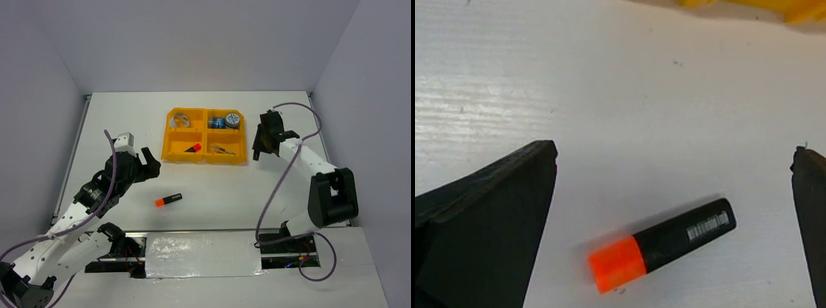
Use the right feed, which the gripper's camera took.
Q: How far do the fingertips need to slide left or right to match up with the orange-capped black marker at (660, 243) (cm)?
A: 1.3 centimetres to the left.
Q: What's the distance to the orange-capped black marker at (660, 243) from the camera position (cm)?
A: 30.5 centimetres.
